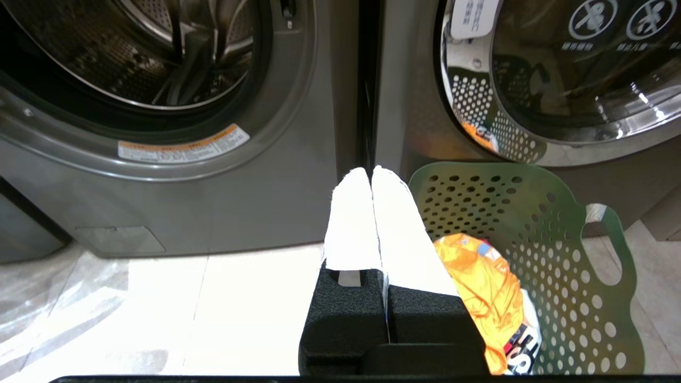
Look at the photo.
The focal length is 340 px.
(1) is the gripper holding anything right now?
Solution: no, nothing
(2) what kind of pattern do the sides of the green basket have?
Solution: rows of small holes
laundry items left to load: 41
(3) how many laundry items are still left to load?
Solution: there are 41 laundry items left to load.
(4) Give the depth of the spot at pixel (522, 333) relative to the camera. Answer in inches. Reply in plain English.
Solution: Approximately 25.7 inches.
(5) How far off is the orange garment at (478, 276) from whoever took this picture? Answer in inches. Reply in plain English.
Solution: 26.4 inches, roughly.
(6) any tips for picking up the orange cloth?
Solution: pinch a loose fold and lift gently
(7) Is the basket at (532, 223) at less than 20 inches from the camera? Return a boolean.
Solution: false
